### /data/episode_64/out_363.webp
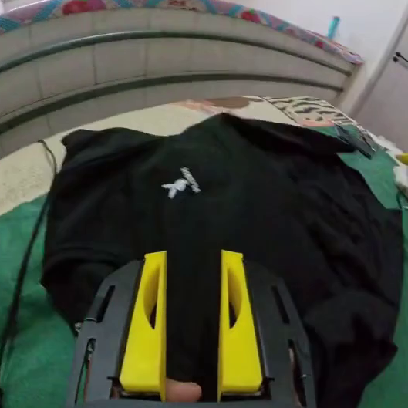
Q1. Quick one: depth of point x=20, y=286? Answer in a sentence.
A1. The camera sees point x=20, y=286 at a depth of 23.3 centimeters.

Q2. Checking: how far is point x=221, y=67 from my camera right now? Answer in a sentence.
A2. Measured from the camera, point x=221, y=67 is 124.7 centimeters away.

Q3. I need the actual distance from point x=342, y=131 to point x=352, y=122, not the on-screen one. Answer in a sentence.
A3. Between point x=342, y=131 and point x=352, y=122, the distance is 32.6 centimeters.

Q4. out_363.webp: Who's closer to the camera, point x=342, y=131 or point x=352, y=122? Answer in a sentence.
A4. Out of point x=342, y=131 and point x=352, y=122, closest to the camera is point x=342, y=131.

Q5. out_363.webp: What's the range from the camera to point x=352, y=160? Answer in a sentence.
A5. From where the picture was taken, point x=352, y=160 is about 70.5 centimeters away.

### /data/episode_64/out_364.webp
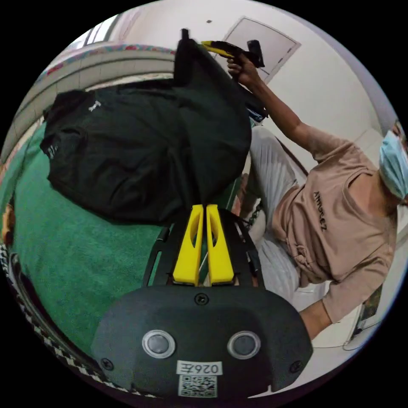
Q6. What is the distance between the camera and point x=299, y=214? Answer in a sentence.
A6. The range from the camera to point x=299, y=214 is 34.7 centimeters.

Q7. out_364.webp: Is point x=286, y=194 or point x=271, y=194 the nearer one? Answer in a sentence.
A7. Out of point x=286, y=194 and point x=271, y=194, closest to the camera is point x=286, y=194.

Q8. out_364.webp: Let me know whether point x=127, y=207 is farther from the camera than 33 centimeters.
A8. no

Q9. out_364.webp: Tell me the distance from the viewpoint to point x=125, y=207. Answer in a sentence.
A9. The distance from the camera to point x=125, y=207 is 18.1 centimeters.

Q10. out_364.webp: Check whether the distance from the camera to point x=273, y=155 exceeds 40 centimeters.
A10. yes

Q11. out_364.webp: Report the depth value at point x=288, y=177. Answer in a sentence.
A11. From where the picture was taken, point x=288, y=177 is about 47.6 centimeters away.

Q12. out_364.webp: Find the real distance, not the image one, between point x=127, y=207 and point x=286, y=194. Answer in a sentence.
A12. The actual distance between point x=127, y=207 and point x=286, y=194 is close to 56.6 centimeters.

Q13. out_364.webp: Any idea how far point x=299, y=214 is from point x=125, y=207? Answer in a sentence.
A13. In the real scene, point x=299, y=214 and point x=125, y=207 are separated by 49.7 centimeters, point to point.

